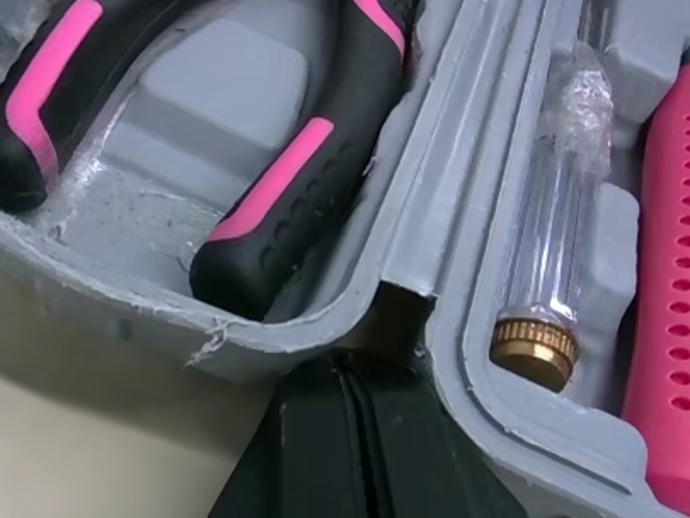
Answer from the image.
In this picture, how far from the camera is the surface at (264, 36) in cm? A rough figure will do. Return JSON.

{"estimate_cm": 13}

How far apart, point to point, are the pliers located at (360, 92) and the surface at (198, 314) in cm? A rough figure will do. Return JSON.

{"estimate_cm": 5}

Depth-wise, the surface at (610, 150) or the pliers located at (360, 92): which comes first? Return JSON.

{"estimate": "pliers located at (360, 92)"}

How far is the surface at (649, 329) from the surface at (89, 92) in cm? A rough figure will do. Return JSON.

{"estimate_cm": 10}

